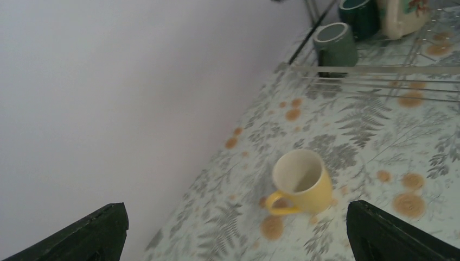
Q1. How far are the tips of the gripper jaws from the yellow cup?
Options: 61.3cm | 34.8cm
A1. 34.8cm

